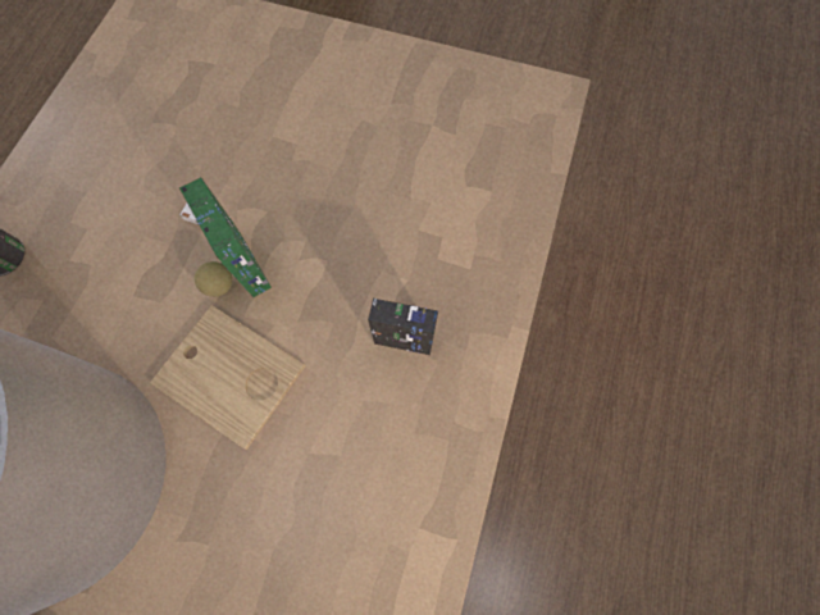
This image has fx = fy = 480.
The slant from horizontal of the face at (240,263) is 90°.
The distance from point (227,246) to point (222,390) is 16 centimeters.
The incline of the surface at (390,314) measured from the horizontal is 0°.
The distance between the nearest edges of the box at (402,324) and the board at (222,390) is 8 centimeters.
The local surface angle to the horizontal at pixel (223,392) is 0°.
